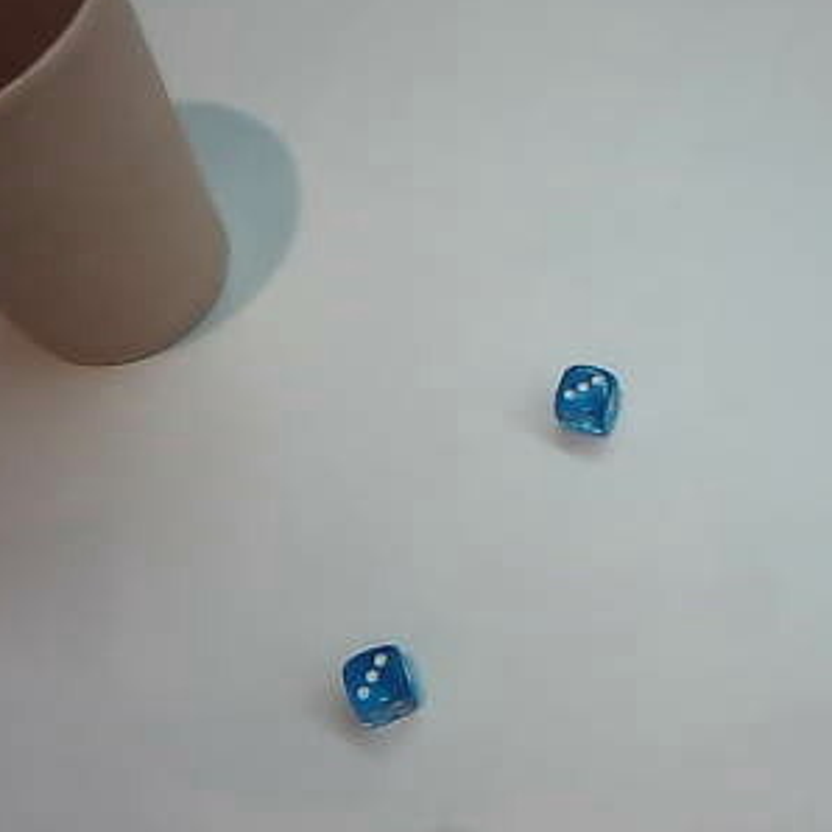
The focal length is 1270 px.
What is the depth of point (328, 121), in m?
0.338
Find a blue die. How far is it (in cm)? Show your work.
Position in the image: (383, 688)
Endpoints: (369, 648), (393, 719)
Span in pixels = sqrt((393 - 369)**2 + (719 - 648)**2) = 75 px
Physical span ~ 1.5 cm
Distance from the camera = focal length * physical span / span in pixels = 1270 * 1.5 / 75 = 25.4 cm
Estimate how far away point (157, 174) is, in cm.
27.0
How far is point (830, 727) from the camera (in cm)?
24.3
